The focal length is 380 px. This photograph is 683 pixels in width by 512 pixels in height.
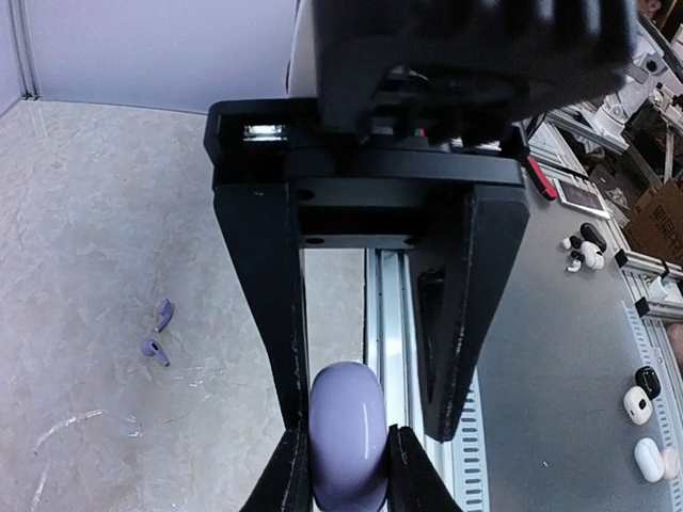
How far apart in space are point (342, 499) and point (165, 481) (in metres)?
0.266

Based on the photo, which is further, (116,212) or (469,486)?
(116,212)

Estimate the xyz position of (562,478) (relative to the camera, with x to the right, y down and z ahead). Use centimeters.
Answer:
(24.6, 24.9, 32.1)

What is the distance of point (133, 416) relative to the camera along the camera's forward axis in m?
0.281

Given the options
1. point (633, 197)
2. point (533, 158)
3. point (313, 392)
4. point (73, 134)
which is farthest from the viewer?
point (633, 197)

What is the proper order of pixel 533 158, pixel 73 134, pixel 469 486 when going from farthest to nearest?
1. pixel 533 158
2. pixel 73 134
3. pixel 469 486

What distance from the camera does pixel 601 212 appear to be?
681mm

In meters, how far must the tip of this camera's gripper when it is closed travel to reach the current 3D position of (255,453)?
0.243

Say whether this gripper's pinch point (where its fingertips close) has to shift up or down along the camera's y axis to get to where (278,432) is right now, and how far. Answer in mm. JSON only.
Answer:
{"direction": "down", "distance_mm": 106}

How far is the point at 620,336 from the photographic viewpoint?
475mm

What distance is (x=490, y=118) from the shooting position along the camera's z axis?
6.1cm

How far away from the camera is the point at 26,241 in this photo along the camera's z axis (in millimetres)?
352

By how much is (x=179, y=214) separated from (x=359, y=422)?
0.418m

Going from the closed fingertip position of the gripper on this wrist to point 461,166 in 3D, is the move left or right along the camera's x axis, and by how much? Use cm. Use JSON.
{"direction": "right", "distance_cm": 3.1}

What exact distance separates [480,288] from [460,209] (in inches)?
0.88

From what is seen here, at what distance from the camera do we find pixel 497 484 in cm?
30.9

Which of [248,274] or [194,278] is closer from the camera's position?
[248,274]

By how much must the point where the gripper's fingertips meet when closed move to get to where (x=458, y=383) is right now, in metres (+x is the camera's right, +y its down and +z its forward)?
(0.032, -0.014, 0.008)

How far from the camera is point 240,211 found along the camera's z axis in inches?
3.61

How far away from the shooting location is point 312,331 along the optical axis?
1.249 ft

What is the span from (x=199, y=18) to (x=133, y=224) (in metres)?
0.371

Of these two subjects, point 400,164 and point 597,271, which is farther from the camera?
point 597,271

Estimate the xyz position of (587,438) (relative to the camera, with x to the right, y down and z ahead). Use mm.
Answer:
(299, 223, 356)

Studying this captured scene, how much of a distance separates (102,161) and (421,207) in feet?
1.729

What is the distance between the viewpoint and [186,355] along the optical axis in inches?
13.02

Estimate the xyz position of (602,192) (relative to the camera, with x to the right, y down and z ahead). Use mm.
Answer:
(2127, -525, 2559)

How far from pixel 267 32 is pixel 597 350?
2.321 feet
